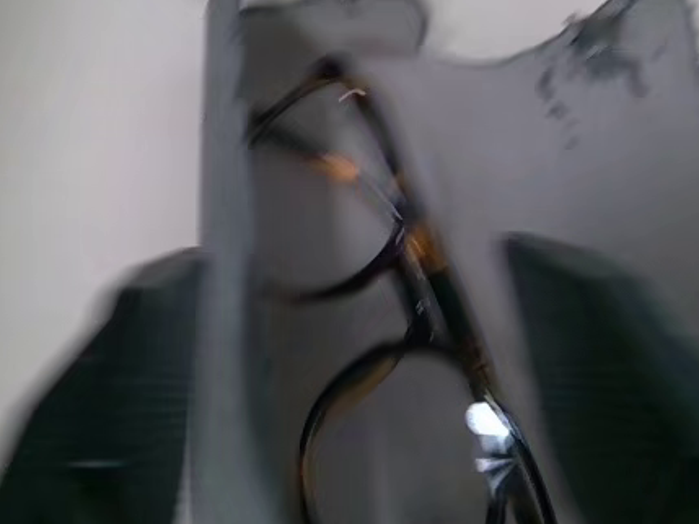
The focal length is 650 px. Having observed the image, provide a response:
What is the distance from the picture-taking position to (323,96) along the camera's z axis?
0.581ft

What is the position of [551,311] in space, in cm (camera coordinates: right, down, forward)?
(2.7, 0.6, 8.8)

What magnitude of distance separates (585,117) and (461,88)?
0.03 m

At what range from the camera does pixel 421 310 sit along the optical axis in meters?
0.16

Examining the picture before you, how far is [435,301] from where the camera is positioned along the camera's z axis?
0.16 m

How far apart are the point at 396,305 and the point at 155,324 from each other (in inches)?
3.62

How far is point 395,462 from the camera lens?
0.15 m

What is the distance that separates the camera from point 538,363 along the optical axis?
9.3cm

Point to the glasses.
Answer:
(398,366)

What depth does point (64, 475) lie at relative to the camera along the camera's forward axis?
0.06 m

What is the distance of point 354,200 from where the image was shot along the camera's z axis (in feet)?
0.56

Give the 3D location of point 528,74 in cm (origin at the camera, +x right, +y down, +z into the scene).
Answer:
(5.0, -5.3, 18.3)

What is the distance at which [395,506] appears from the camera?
0.14m

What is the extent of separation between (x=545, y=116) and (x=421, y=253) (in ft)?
0.17

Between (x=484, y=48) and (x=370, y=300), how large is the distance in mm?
84
